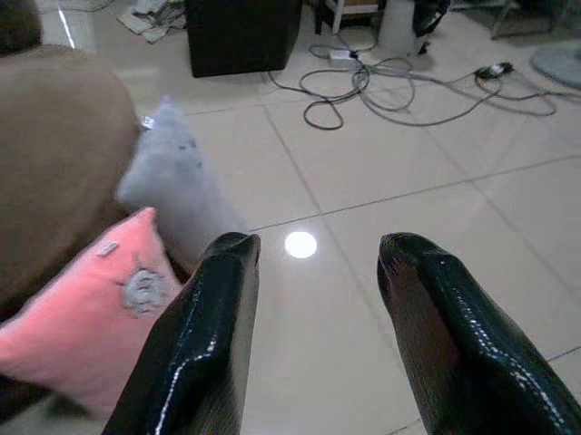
Query: Please compute the straight-line distance between pixel x=292, y=146 and pixel x=93, y=397.
Options: 21.6 centimetres | 88.5 centimetres | 43.7 centimetres | 179.4 centimetres
Result: 88.5 centimetres
Query: Is the grey pillow near x=172, y=191 nearer the camera than the pink cushion near x=90, y=317, or is it the reverse?
Options: the grey pillow | the pink cushion
Result: the pink cushion
Query: Tell me how far into the scene pixel x=74, y=378 sits, measured from the camera.
Options: 92.5 centimetres | 25.7 centimetres | 175.7 centimetres | 48.7 centimetres
Result: 48.7 centimetres
Query: Can you see whether pixel x=412, y=119 or pixel x=93, y=397 is farther from the camera?
Options: pixel x=412, y=119 | pixel x=93, y=397
Result: pixel x=412, y=119
Query: How much distance separates the camera from pixel x=80, y=388?
Options: 50.3 centimetres | 82.5 centimetres
Result: 50.3 centimetres
Query: between pixel x=292, y=146 and pixel x=539, y=291 which is further from camera
Options: pixel x=292, y=146 | pixel x=539, y=291
Result: pixel x=292, y=146
